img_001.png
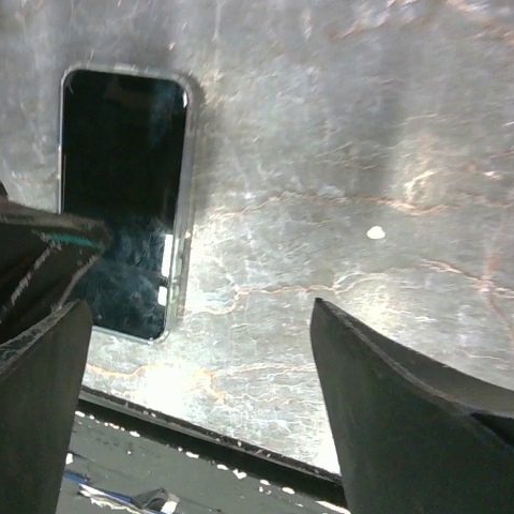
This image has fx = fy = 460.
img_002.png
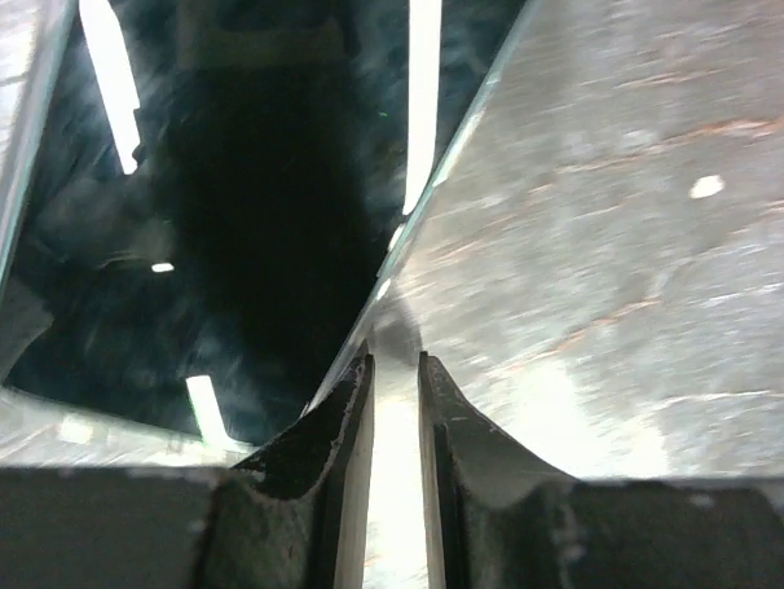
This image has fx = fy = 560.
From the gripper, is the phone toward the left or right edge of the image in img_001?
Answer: Left
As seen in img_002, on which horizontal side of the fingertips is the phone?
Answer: Left
